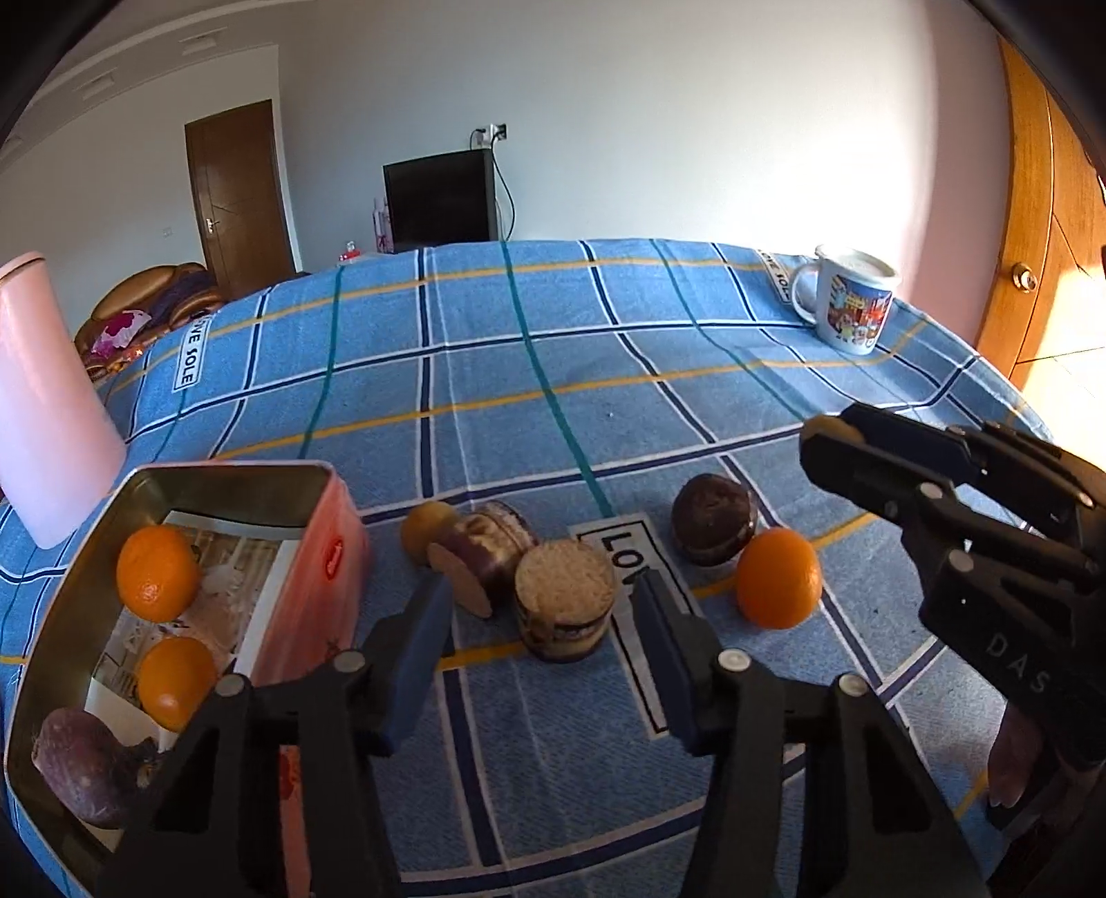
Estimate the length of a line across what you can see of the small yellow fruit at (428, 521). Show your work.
Actual size ≈ 2.6 cm
Opposite edges: (406, 554), (442, 502)
Size in the image = √((442 - 406)² + (554 - 502)²) = 63 px
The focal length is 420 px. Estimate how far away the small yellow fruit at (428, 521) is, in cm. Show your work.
Distance from the camera = focal length · actual size / size in the image = 420 · 2.6 / 63 = 17.3 cm
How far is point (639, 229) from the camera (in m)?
1.169
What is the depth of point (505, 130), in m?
1.233
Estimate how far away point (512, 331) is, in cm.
31.9
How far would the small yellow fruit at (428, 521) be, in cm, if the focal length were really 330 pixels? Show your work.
Distance from the camera = focal length · actual size / size in the image = 330 · 2.6 / 63 = 13.6 cm
